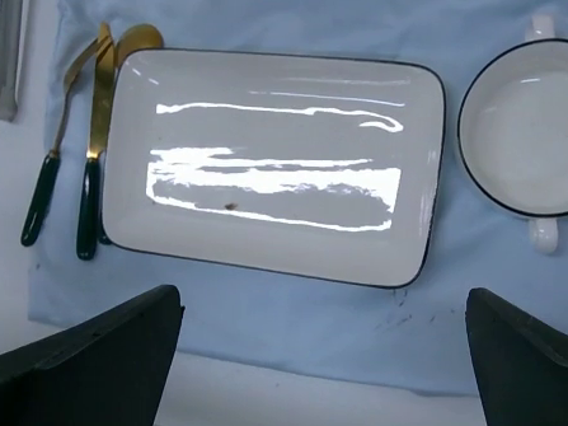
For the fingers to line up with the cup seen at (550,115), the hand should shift 143 mm right.
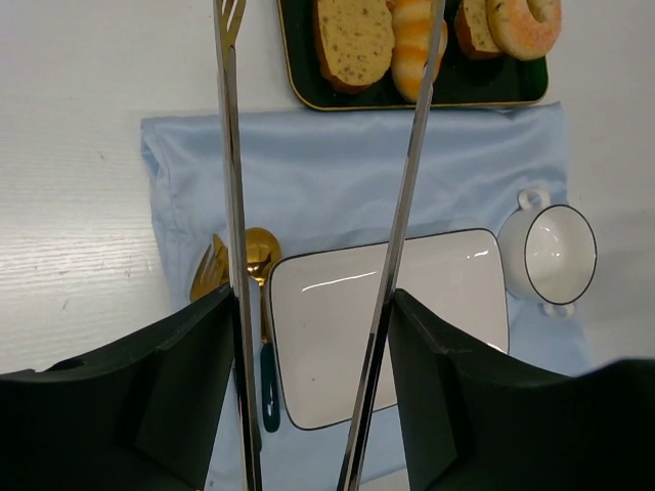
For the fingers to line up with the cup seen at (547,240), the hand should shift 256 mm right.
